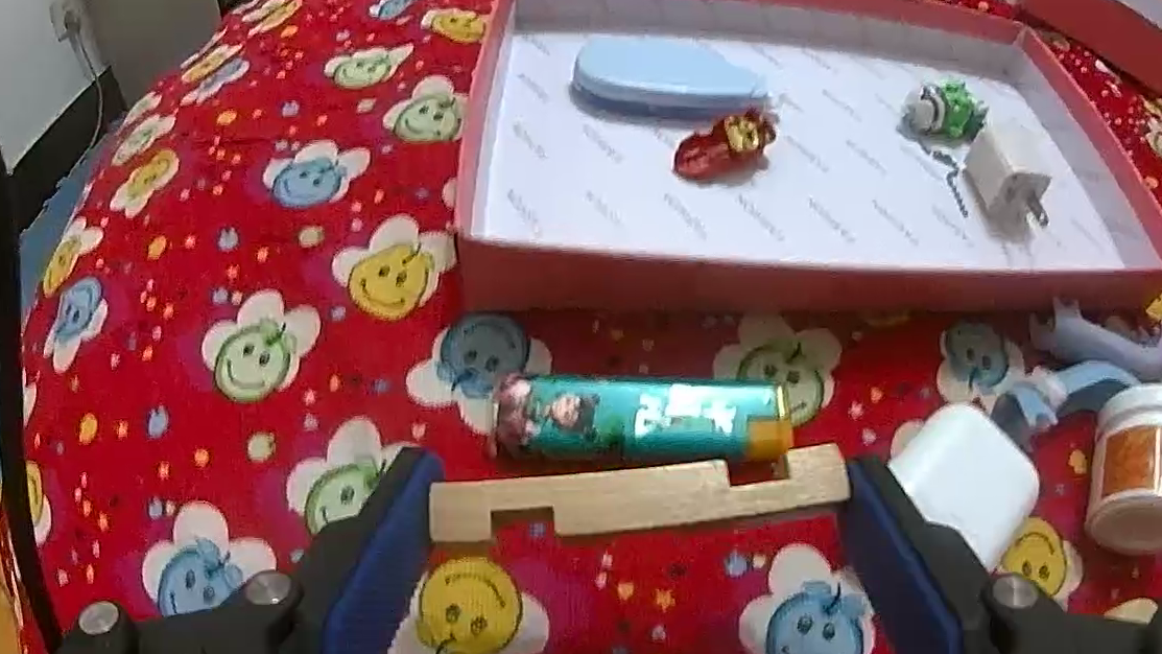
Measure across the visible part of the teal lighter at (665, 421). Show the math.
Real size ≈ 7.7 cm
Opposite edges: (497, 417), (790, 425)
Apparent size = √((790 − 497)² + (425 − 417)²) = 293 px
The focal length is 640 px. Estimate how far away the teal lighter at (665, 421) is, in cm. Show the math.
Depth = focal length × real size / apparent size = 640 × 7.7 / 293 = 16.8 cm
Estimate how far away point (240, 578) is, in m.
0.131
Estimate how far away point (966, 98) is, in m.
0.250
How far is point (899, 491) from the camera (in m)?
0.097
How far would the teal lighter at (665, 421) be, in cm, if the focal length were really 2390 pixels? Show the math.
Depth = focal length × real size / apparent size = 2390 × 7.7 / 293 = 62.8 cm
